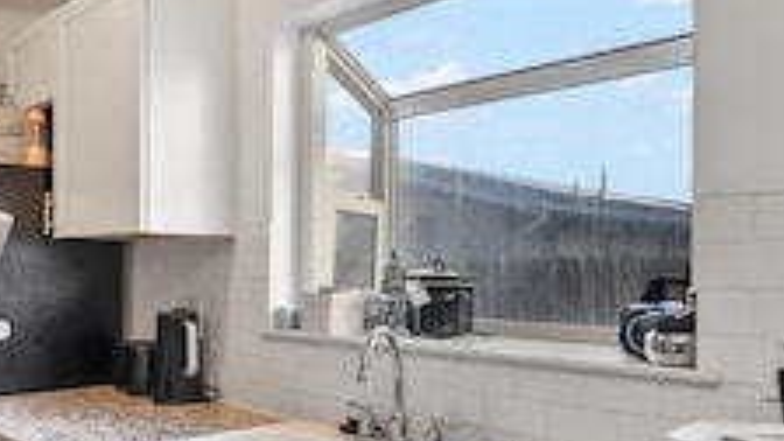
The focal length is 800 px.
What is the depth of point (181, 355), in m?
2.393
